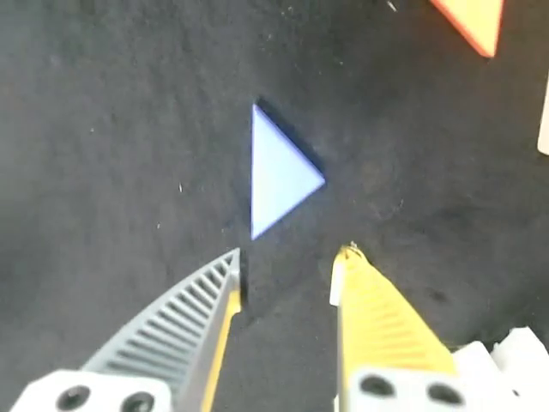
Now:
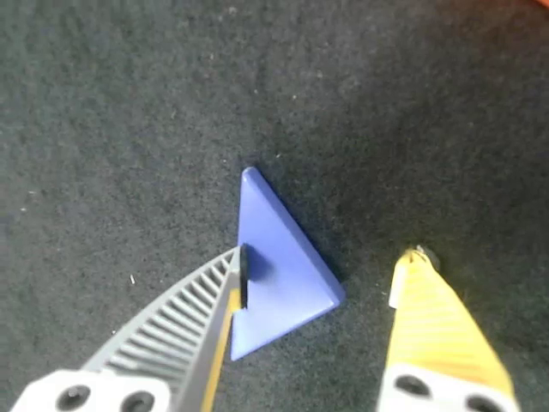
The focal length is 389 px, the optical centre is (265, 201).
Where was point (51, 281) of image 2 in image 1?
[110, 187]
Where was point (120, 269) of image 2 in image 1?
[173, 180]
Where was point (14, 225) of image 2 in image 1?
[81, 142]
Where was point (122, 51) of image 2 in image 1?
[201, 19]
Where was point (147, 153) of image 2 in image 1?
[209, 96]
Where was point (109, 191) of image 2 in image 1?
[173, 122]
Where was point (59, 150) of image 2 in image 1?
[134, 86]
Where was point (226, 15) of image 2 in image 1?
[285, 7]
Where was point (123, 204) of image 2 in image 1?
[183, 132]
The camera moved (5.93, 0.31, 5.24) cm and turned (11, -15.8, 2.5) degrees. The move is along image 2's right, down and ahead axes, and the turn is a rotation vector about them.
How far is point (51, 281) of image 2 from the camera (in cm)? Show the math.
Same point in image 1: (110, 187)
Lens distortion: small
Without the rotation = (110, 187) rotated by (-11, 15.8, -2.5) degrees = (225, 265)
Parallax in x = 225 - 51 = 174 px
Pixels from centre = 225 - 265 = -40 px
Depth = (focal length * move right - pixels from centre * move ahead) / parallax = (389 * 5.93 - (-40) * 5.24) / 174 = (2306.77 - (-209.6)) / 174 = 2516.37 / 174 = 14.5 cm
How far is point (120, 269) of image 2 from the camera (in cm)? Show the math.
Same point in image 1: (173, 180)
Lens distortion: small
Without the rotation = (173, 180) rotated by (-11, 15.8, -2.5) degrees = (283, 257)
Parallax in x = 283 - 120 = 163 px
Pixels from centre = 283 - 265 = 18 px
Depth = (focal length * move right - pixels from centre * move ahead) / parallax = (389 * 5.93 - 18 * 5.24) / 163 = (2306.77 - 94.32) / 163 = 2212.45 / 163 = 13.6 cm
